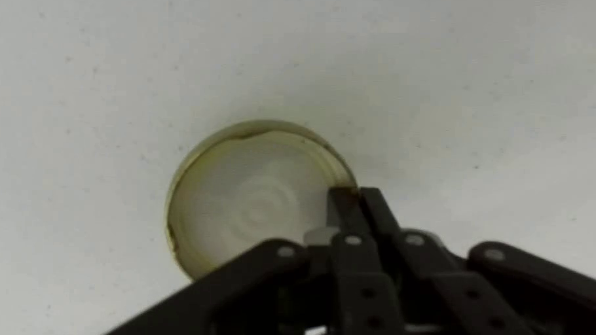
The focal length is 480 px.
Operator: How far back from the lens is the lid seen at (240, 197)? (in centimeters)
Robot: Looks like 16.0cm.
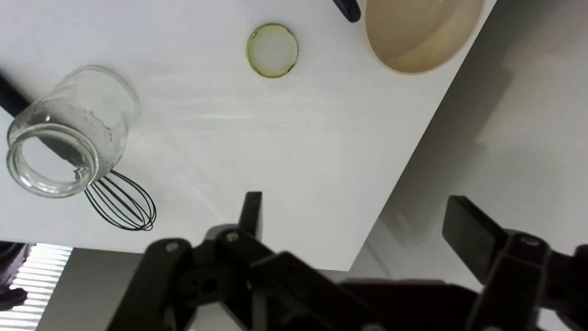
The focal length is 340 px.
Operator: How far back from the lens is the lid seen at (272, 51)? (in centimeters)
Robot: Looks like 43.2cm.
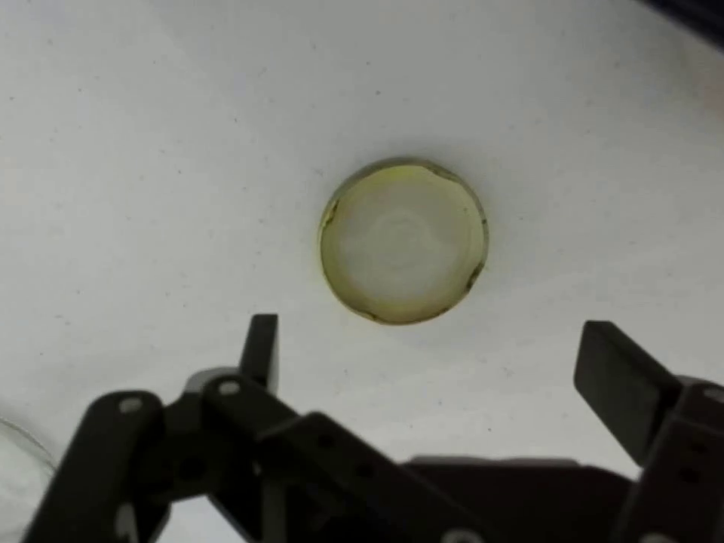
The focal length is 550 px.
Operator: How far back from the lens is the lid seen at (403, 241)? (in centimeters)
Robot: Looks like 22.5cm.
